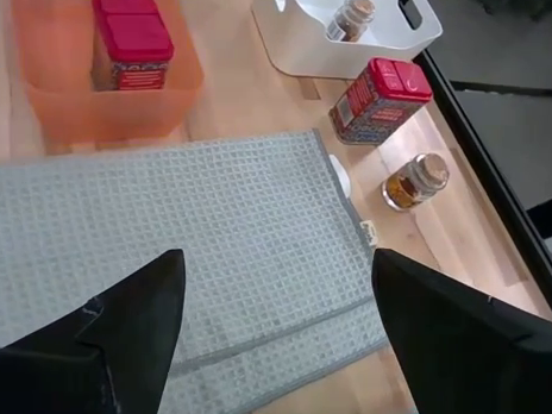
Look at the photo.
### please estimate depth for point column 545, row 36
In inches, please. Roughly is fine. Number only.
124

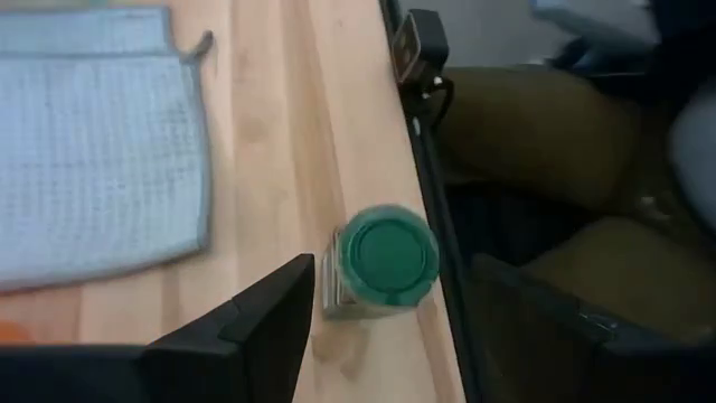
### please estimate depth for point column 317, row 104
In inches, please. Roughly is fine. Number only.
12

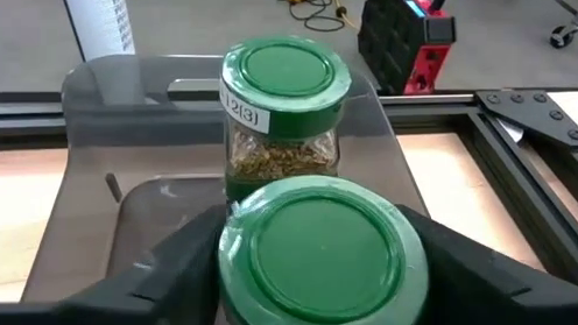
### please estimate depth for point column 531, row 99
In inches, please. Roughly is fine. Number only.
12

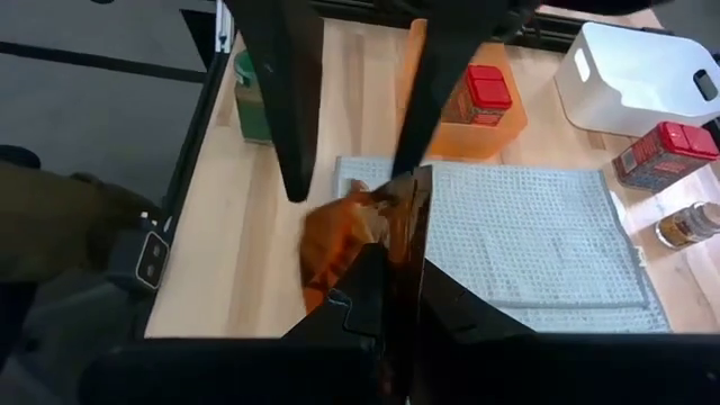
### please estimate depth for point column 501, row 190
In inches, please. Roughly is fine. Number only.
18

